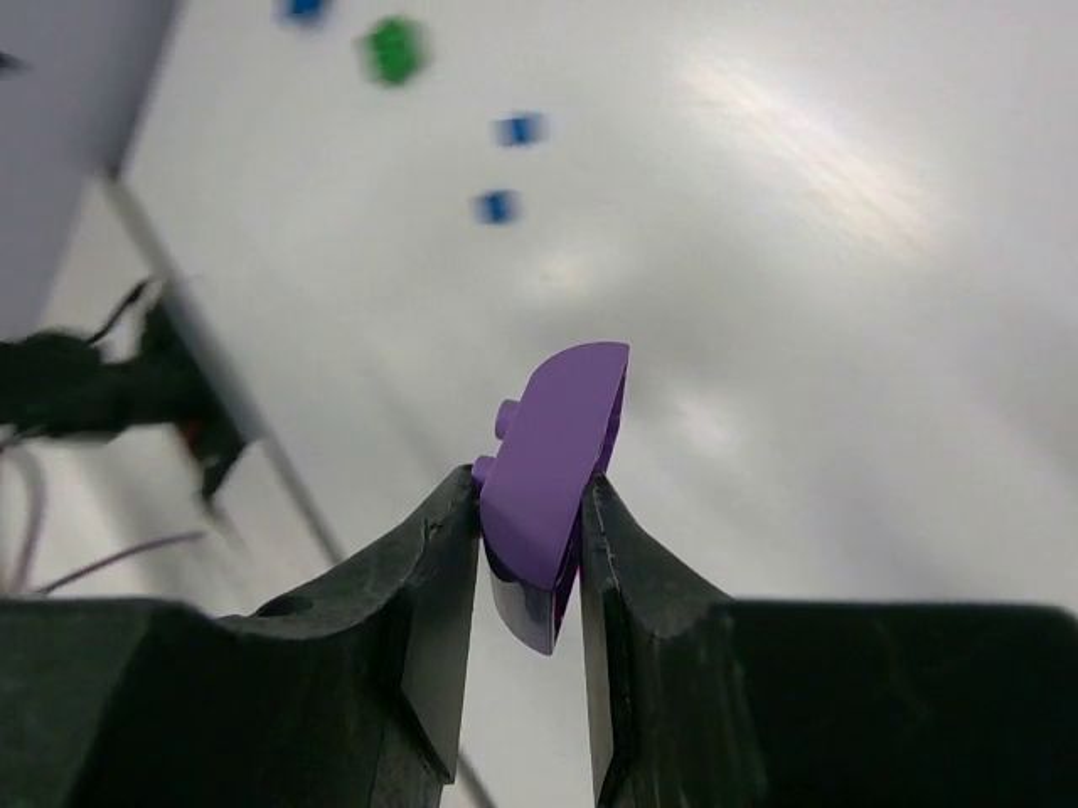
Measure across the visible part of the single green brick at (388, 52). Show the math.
Physical size ≈ 3.9 cm
Edges: (367, 57), (421, 45)
Size in pixels = √((421 − 367)² + (57 − 45)²) = 55 px
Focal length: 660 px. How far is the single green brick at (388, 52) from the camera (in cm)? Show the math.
Distance = focal length × physical size / size in pixels = 660 × 3.9 / 55 = 46.8 cm
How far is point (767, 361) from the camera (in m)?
0.32
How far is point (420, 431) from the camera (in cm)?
46.0
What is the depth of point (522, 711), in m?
0.42
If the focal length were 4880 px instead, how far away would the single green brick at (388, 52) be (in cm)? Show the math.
Distance = focal length × physical size / size in pixels = 4880 × 3.9 / 55 = 346.0 cm
